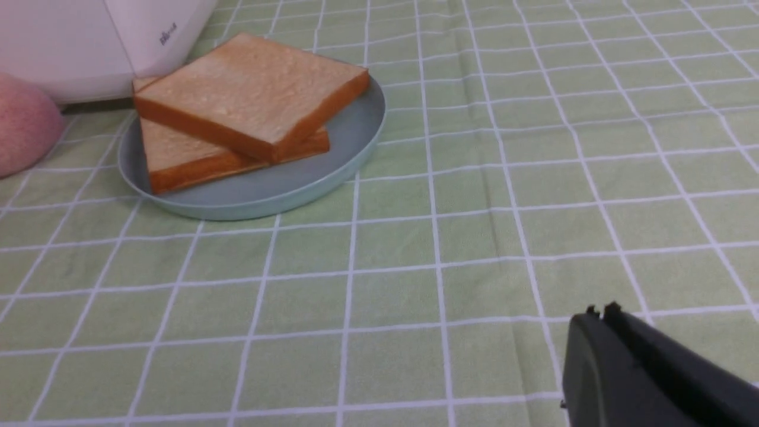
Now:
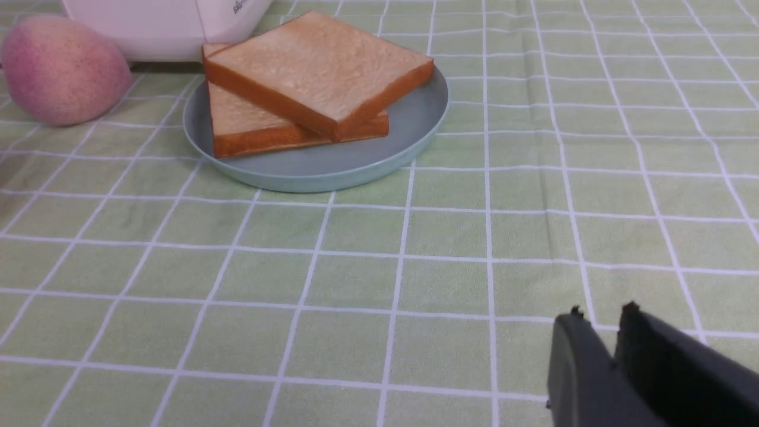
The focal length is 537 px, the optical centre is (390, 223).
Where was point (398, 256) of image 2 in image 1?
[348, 272]
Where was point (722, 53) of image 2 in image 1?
[650, 32]
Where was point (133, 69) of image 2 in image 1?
[65, 111]
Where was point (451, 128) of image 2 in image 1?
[392, 137]
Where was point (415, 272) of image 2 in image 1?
[365, 287]
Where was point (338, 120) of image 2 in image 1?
[273, 142]
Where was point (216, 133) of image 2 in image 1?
[150, 169]
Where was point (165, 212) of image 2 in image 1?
[107, 256]
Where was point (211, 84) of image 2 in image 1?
[143, 119]
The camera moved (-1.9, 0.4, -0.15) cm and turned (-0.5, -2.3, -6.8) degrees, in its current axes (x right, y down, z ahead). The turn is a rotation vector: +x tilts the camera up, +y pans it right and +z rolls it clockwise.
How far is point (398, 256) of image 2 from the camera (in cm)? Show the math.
In image 1: (348, 272)
Lens distortion: small
Corrected for the turn = (348, 272) rotated by (0.5, 2.3, 6.8) degrees = (364, 263)
Shift in x = 364 - 398 = -34 px
Pixels from centre = 364 - 390 = -26 px
Depth = (focal length * move right - pixels from centre * move ahead) / shift = (537 * (-1.9) - (-26) * (-0.15)) / (-34) = (-1020.3 - 3.9) / (-34) = -1024.2 / (-34) = 30.1 cm
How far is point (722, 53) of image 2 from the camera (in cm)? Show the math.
In image 1: (650, 32)
Lens distortion: small
Corrected for the turn = (650, 32) rotated by (0.5, 2.3, 6.8) degrees = (700, 57)
Shift in x = 700 - 722 = -22 px
Pixels from centre = 700 - 390 = 310 px
Depth = (focal length * move right - pixels from centre * move ahead) / shift = (537 * (-1.9) - 310 * (-0.15)) / (-22) = (-1020.3 - (-46.5)) / (-22) = -973.8 / (-22) = 44.3 cm
